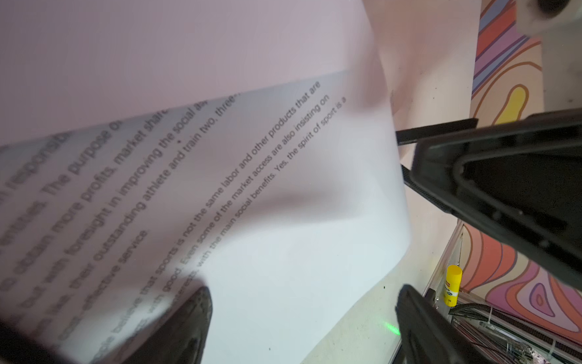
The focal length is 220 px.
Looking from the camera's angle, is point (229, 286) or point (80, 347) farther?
point (229, 286)

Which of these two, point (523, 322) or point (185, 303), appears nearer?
point (185, 303)

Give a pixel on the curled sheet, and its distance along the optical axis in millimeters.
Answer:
(292, 254), 122 millimeters

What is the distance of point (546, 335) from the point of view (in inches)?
19.40

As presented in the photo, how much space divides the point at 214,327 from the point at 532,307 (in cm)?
74.1

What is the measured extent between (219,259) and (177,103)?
62 millimetres

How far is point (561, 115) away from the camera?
6.8 cm

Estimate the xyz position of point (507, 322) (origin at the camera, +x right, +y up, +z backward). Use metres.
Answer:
(0.546, -0.331, -0.539)

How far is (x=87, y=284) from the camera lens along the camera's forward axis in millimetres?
72

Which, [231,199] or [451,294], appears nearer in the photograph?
[231,199]

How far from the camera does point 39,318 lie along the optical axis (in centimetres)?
6.6

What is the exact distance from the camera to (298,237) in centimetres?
12.1

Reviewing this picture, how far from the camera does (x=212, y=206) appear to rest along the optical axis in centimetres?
9.1

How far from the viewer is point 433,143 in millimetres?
85

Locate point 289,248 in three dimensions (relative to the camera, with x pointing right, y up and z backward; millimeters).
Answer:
(0, -33, -120)

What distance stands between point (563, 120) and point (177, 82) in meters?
0.126

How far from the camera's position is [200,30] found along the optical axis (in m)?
0.069

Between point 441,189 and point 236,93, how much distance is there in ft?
0.291
